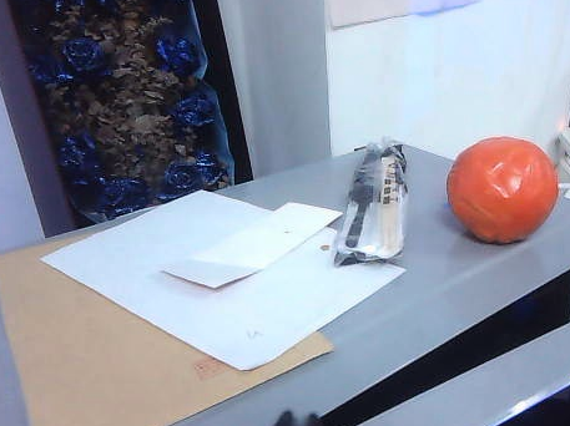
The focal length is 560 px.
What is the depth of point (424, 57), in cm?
78.9
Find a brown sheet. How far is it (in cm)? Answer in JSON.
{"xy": [82, 363], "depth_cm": 29.7}
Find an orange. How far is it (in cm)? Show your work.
Pixel: (503, 187)
Opposite edges: (447, 189), (559, 189)
Size in pixels = 559 - 447 = 112 px
True size ≈ 7.5 cm
Depth = focal length · true size / size in pixels = 560 · 7.5 / 112 = 37.5 cm
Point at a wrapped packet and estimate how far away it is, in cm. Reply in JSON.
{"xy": [373, 201], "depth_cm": 45.5}
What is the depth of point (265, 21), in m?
0.757
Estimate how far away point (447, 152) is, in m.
0.885
